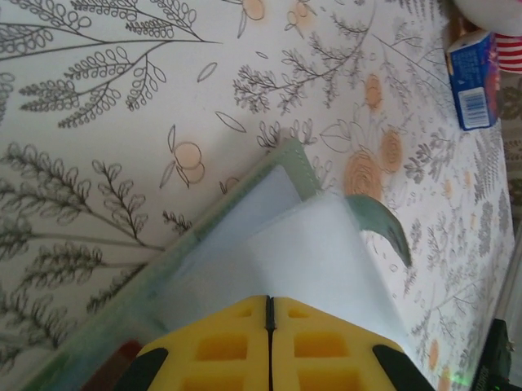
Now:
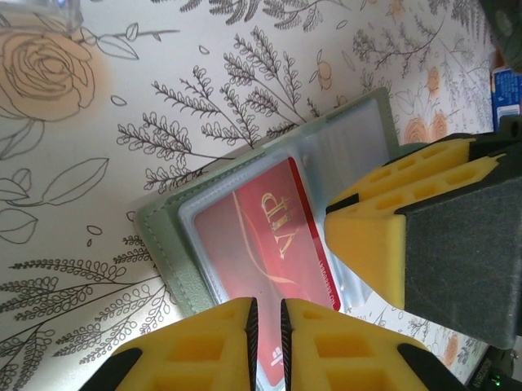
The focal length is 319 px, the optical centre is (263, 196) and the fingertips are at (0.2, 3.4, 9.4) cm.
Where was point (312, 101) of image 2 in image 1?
[174, 213]
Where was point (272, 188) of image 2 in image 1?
out of view
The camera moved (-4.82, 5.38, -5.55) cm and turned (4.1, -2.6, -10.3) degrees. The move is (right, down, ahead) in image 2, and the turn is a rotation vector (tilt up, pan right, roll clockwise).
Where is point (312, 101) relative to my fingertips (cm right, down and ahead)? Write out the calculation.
Same point in image 1: (174, 213)
Lens distortion: small
Corrected for the turn = (174, 213) rotated by (-4.1, 2.6, 10.3) degrees = (185, 221)
Disparity in x = 185 - 312 = -127 px
Pixels from centre = 185 - 263 = -78 px
Depth = (focal length * move right - pixels from centre * move ahead) / disparity = (319 * (-4.82) - (-78) * (-5.55)) / (-127) = (-1537.58 - 432.9) / (-127) = -1970.48 / (-127) = 15.5 cm
Right of the camera = (x - centre x) * depth / focal length = (312 - 263) * 15.5 / 319 = 2.4 cm
Down from the camera = (y - centre y) * depth / focal length = (101 - 196) * 15.5 / 319 = -4.6 cm
From the fingertips = (right, down, depth) - fingertips = (2.4, -4.6, 15.5) - (0.2, 3.4, 9.4) = (2.2, -8.0, 6.1) cm
Between the fingers? no
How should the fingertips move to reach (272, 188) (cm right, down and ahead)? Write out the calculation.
Same point in image 1: out of view, so can't triangulate
Estimated depth ~ 13.3 cm
Right of the camera = (x - centre x) * depth / focal length = (272 - 263) * 13.3 / 319 = 0.4 cm
Down from the camera = (y - centre y) * depth / focal length = (188 - 196) * 13.3 / 319 = -0.3 cm
From the fingertips = (right, down, depth) - fingertips = (0.4, -0.3, 13.3) - (0.2, 3.4, 9.4) = (0.2, -3.7, 3.9) cm
Between the fingers? no
